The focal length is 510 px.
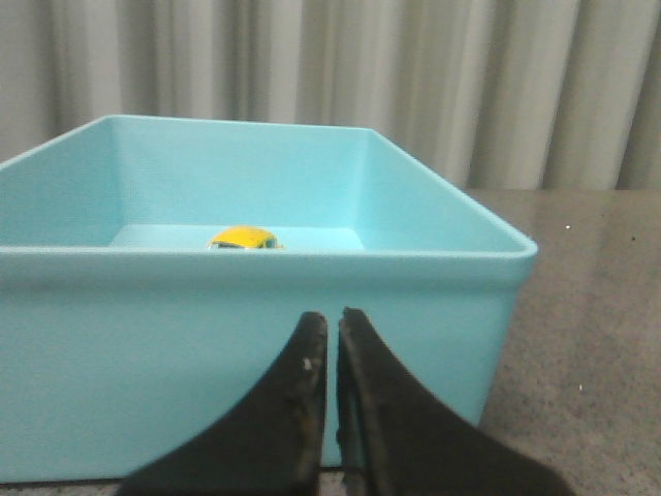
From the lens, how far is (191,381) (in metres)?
0.193

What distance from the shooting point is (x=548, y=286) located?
16.69 inches

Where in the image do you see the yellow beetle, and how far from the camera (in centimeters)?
[245, 241], 34.9 centimeters

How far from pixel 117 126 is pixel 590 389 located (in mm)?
403

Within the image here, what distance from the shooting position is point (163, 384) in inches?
7.56

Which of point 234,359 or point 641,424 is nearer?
point 234,359

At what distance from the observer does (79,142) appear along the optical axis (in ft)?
1.197

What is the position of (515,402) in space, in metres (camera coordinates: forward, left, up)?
(0.273, -0.098, -0.093)

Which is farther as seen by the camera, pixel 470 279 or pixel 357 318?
pixel 470 279

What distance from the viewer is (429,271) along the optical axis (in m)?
0.190

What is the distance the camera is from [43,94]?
0.573m

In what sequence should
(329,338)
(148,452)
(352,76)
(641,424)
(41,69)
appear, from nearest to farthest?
(329,338) → (148,452) → (641,424) → (41,69) → (352,76)

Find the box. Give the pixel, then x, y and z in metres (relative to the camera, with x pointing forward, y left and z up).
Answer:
(259,352), at (0.193, 0.027, -0.048)

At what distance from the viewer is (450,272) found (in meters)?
0.192

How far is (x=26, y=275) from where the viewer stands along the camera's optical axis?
0.169 m

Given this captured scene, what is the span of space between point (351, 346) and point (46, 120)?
606mm

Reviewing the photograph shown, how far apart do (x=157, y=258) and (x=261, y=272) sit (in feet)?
0.116

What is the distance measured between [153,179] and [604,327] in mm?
382

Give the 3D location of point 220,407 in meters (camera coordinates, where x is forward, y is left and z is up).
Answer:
(0.200, 0.043, -0.070)
